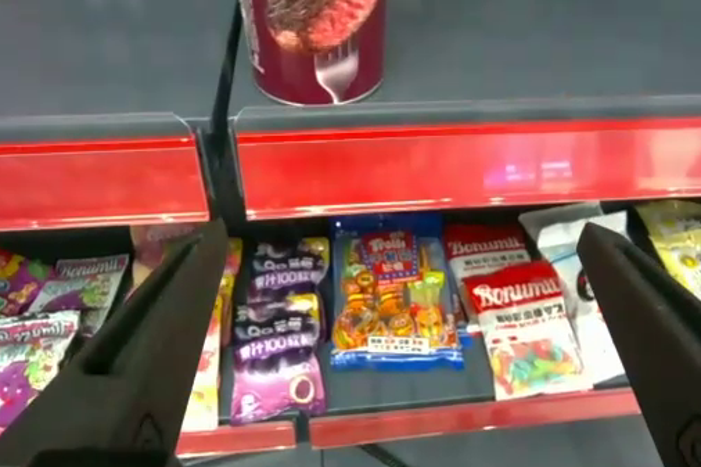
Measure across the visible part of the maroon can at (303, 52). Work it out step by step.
Real size ≈ 6.0 cm
Opposite edges: (250, 52), (383, 52)
Size in the image = 383 - 250 = 133 px
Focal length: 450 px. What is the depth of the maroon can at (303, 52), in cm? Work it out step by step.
Depth = focal length × real size / size in the image = 450 × 6.0 / 133 = 20.3 cm
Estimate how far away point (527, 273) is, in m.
0.613
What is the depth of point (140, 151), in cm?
20.2
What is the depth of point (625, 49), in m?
0.255
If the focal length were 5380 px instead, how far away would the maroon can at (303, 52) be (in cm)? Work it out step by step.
Depth = focal length × real size / size in the image = 5380 × 6.0 / 133 = 242.7 cm
